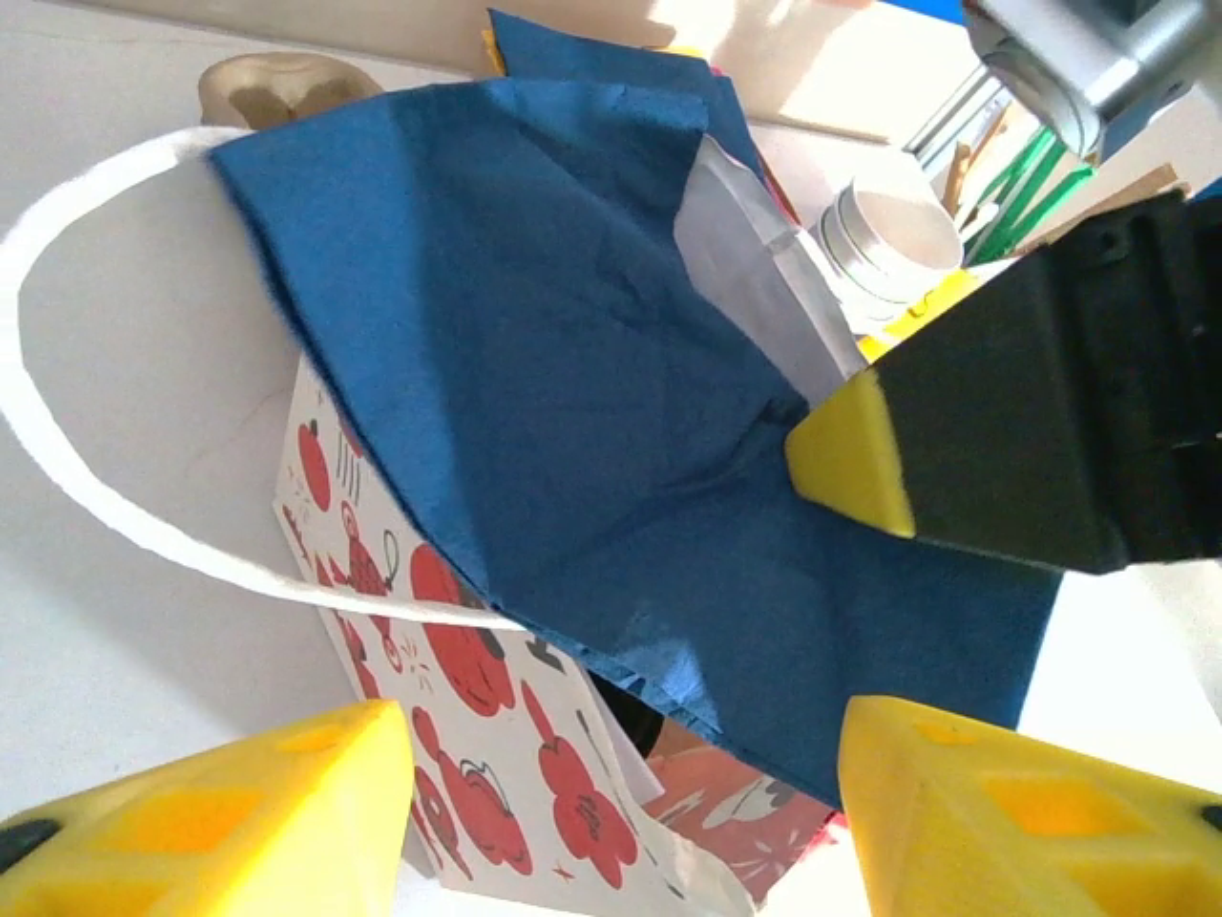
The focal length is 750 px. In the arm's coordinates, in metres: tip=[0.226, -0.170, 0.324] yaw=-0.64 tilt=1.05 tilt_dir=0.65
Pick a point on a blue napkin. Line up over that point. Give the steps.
Blue napkin: at (562, 415)
Spot straight below the gripper: (336, 857)
Error right in the picture: about 0.007 m
Error up in the picture: about 0.080 m
Picture right, in the arm's axes = (cos(yaw), sin(yaw)) = (cos(-0.64), sin(-0.64)) = (0.802, -0.597)
Picture up, in the arm's axes = (-sin(yaw), cos(yaw)) = (0.597, 0.802)
Move = error right * picture right + error up * picture up = 0.007 * (0.802, -0.597) + 0.080 * (0.597, 0.802) = (0.053, 0.060) m
Goal = tip + move = (0.226, -0.170) + (0.053, 0.060) = (0.279, -0.110) m
Distance to move = sqrt(0.053^2 + 0.060^2) = 0.080 m
Lined up already (within 0.02 m)? 0.080 >= 0.02, so no
